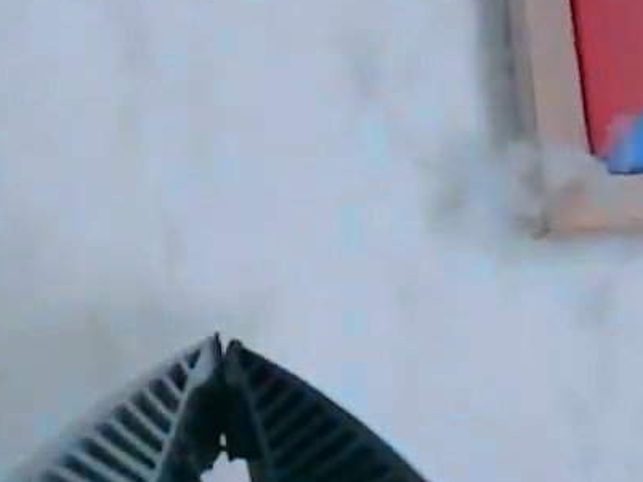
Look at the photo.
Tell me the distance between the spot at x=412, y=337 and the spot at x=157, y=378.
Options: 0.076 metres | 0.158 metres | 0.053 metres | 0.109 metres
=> 0.053 metres
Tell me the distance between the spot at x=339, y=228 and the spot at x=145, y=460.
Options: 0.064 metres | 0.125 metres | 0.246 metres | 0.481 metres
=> 0.064 metres
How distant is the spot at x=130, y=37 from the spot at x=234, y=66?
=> 0.023 metres
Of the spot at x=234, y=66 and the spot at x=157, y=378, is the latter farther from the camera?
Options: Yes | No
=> No
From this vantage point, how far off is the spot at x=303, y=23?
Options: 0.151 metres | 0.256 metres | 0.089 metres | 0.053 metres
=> 0.151 metres
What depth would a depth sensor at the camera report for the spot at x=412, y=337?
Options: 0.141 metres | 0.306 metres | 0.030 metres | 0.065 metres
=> 0.141 metres
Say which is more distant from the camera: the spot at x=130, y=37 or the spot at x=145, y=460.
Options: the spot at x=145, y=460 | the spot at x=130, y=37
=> the spot at x=130, y=37
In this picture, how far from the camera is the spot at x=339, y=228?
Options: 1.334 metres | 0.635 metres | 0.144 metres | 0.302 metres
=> 0.144 metres
